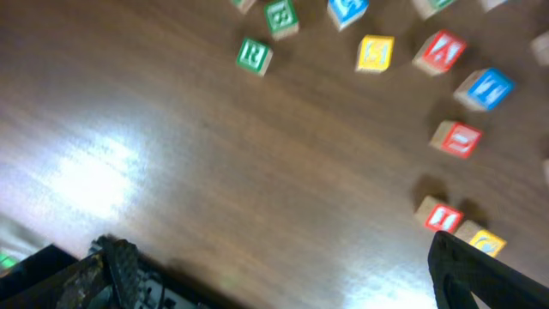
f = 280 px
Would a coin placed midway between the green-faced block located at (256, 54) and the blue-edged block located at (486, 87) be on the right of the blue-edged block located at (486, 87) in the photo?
no
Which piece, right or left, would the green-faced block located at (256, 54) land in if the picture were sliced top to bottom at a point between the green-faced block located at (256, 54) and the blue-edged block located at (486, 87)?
left
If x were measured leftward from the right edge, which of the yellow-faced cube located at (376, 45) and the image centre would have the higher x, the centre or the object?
the centre
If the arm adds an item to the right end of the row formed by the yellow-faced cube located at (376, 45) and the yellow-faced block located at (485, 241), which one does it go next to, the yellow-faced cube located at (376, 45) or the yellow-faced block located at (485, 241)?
the yellow-faced block
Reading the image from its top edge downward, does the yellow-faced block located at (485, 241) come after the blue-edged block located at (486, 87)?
yes
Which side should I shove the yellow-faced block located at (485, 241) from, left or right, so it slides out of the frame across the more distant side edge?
right
